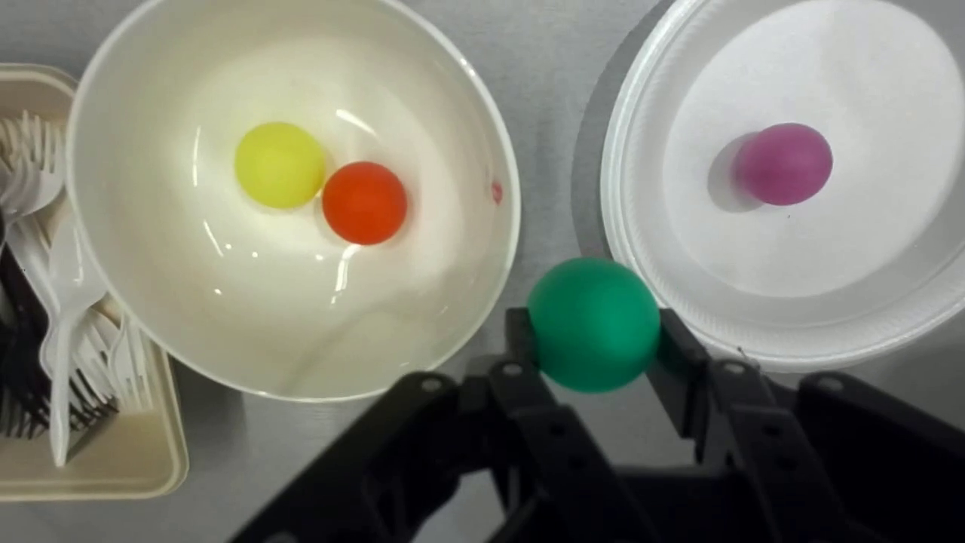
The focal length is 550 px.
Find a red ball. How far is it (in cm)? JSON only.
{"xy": [366, 203], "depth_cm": 25.2}
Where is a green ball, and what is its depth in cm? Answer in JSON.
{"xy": [592, 325], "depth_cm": 15.0}
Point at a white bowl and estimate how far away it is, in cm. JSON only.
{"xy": [422, 325], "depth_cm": 26.3}
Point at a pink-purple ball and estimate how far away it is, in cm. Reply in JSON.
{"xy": [784, 165], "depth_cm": 25.3}
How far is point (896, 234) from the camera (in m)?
0.305
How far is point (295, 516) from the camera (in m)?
0.084
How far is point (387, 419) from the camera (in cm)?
10.7
